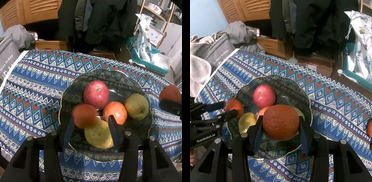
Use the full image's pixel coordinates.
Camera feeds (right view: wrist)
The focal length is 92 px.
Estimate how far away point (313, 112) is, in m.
0.24
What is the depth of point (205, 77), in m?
0.37
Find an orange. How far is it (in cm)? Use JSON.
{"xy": [281, 122], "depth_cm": 9.0}
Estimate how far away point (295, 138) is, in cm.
22.0
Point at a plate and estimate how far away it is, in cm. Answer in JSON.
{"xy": [303, 94], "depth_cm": 22.9}
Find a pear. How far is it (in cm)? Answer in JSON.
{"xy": [246, 120], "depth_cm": 21.8}
